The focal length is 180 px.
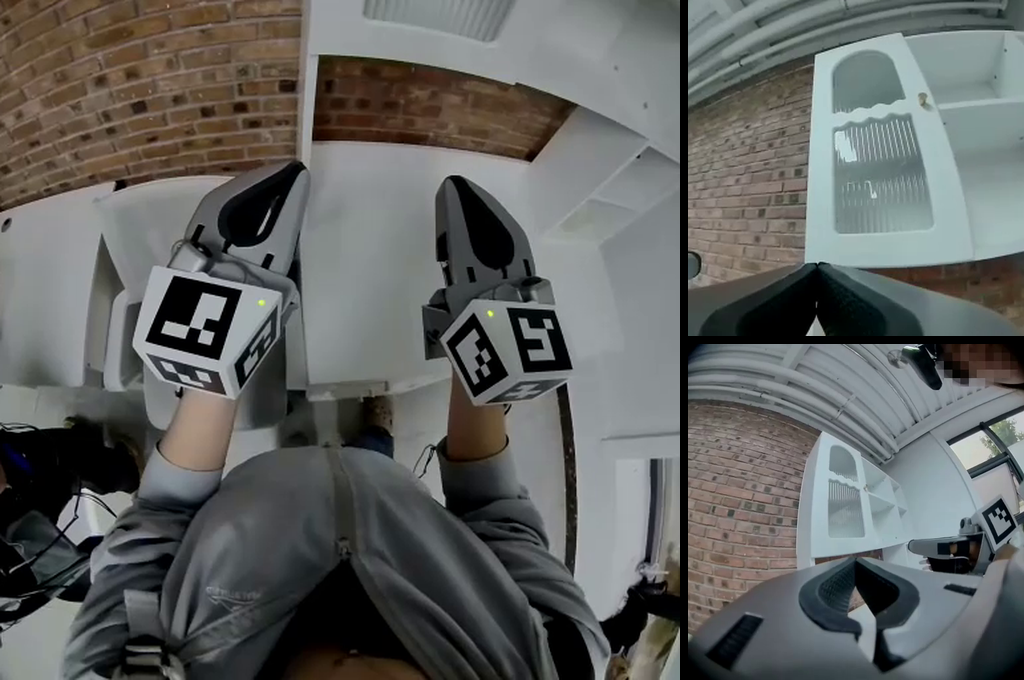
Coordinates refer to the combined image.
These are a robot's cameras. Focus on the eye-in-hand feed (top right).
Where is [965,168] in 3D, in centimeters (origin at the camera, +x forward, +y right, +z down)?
(59.0, 36.3, 0.1)

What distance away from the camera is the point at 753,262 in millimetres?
643

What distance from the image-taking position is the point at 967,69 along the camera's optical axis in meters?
0.65

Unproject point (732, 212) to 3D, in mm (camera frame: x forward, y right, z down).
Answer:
(756, -597, 221)

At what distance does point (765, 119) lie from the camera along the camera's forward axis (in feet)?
3.19

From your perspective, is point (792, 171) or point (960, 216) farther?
point (792, 171)

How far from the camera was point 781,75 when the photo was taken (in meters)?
1.14

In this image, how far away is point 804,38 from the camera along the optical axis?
1029 millimetres

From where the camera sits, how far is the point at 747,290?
0.06 m

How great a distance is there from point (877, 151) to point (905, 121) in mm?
97

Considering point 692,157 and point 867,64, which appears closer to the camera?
point 867,64

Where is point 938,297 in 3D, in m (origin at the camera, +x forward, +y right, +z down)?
(0.070, 0.038, 0.056)

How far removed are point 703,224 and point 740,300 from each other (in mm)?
1072

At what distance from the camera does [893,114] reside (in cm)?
42.1

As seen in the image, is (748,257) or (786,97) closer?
(748,257)

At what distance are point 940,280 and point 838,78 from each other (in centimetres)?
71.6

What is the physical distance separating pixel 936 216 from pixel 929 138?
0.16 metres

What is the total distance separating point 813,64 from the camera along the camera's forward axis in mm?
1108

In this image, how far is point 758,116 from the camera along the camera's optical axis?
998mm

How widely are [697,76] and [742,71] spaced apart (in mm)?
382

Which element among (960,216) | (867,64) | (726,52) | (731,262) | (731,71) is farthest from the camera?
(731,71)

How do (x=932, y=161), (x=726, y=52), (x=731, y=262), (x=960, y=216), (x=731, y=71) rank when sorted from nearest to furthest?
(x=960, y=216) < (x=932, y=161) < (x=731, y=262) < (x=726, y=52) < (x=731, y=71)

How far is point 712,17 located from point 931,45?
1.68 metres
